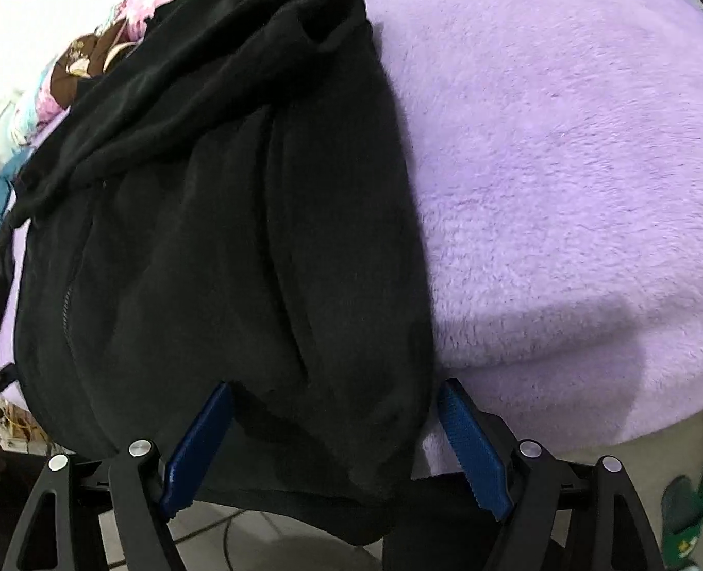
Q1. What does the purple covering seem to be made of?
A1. It seems to be made of a soft, fluffy fabric such as fleece or plush.

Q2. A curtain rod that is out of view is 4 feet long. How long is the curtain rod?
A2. The curtain rod is 4 feet long.

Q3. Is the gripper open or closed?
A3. The gripper is open, with a wide gap between its two fingers.

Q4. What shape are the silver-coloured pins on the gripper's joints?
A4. The silver-coloured pins look round.

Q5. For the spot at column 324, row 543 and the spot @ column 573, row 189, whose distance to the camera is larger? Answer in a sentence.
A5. Ranking the spot at column 324, row 543 and the spot @ column 573, row 189 by depth, the farther comes out as the spot at column 324, row 543.

